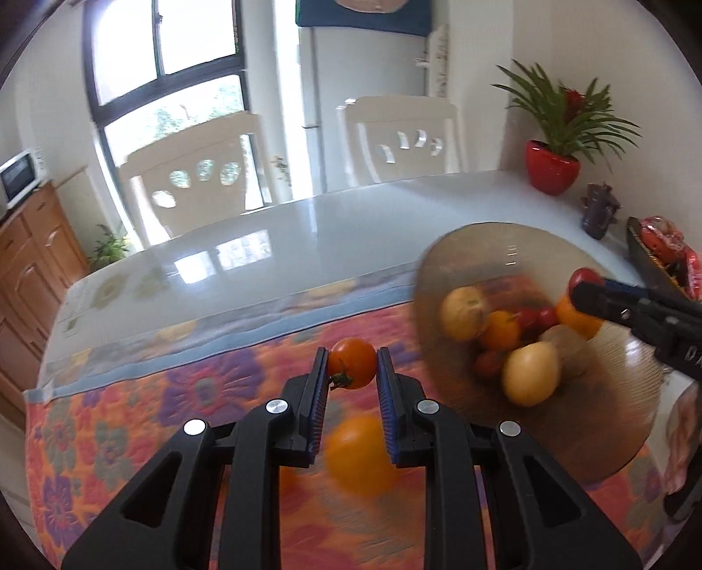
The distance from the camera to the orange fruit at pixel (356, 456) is 13.7 centimeters.
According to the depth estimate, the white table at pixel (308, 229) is 40.3 centimeters from the camera.
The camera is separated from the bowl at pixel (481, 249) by 26.9 centimeters.
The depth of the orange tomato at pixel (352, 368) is 10.8 centimeters.
